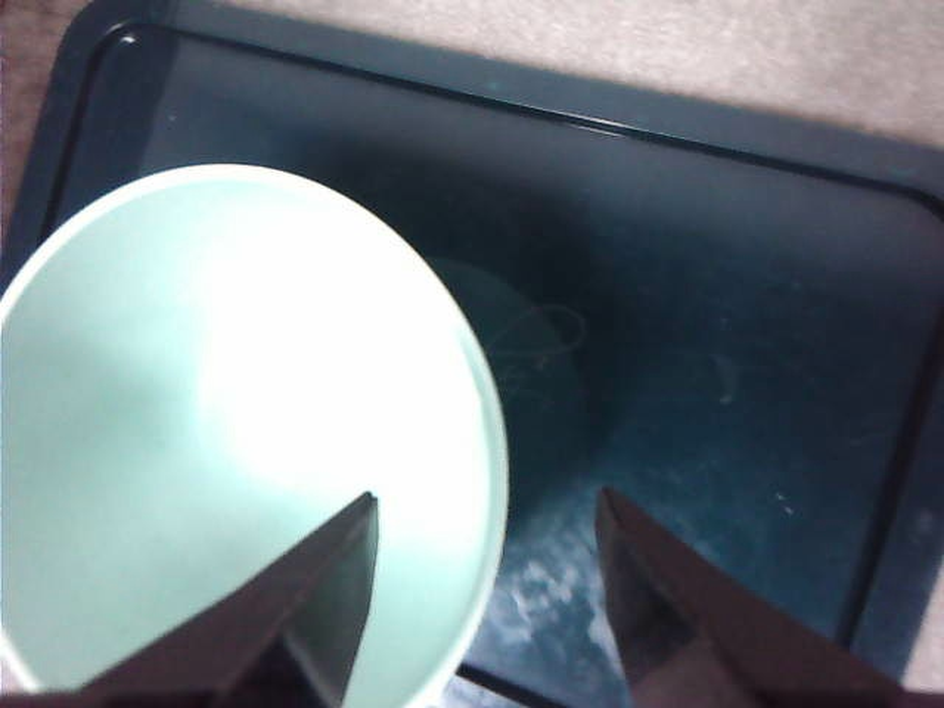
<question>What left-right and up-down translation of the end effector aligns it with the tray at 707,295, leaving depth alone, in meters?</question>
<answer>Right 0.052 m, up 0.027 m.</answer>
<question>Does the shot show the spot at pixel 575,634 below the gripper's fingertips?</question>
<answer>Yes.</answer>
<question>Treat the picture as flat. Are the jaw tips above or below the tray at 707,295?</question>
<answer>Below.</answer>
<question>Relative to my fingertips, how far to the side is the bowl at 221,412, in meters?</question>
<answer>Left 0.074 m.</answer>
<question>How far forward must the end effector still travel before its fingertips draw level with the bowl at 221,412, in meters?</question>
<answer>0.063 m.</answer>
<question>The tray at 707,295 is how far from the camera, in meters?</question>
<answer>0.159 m.</answer>
